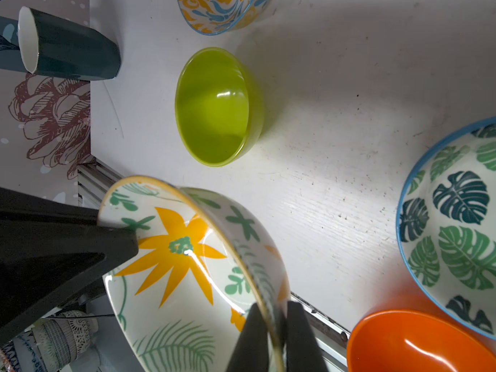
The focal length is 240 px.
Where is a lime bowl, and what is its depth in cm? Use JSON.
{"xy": [220, 110], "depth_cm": 29.3}
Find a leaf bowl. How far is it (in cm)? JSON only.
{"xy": [206, 268], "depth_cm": 15.5}
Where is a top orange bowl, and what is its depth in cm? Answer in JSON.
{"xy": [413, 354], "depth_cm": 21.4}
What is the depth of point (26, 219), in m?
0.098
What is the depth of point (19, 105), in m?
0.466
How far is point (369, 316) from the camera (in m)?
0.189
